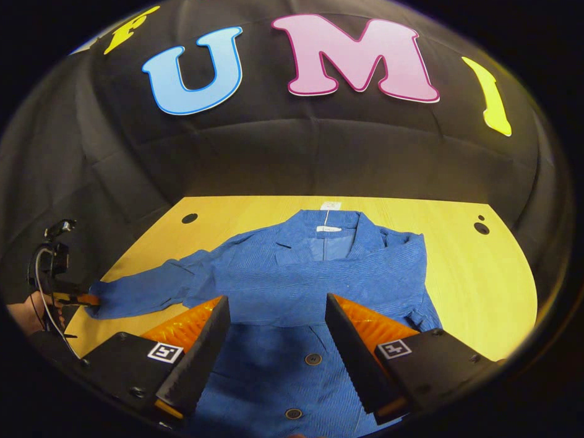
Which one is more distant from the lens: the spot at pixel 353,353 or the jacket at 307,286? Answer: The jacket at 307,286.
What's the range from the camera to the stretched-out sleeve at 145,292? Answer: 31.2 cm.
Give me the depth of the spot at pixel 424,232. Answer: 39.9 cm.
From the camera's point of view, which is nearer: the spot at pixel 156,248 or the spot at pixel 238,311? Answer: The spot at pixel 238,311.
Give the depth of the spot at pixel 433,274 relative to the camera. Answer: 29.0 cm.
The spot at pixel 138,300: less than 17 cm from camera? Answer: Nope.
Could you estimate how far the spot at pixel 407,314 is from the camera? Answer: 22.3 cm.
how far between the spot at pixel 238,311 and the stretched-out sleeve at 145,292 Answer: 23.5 cm.
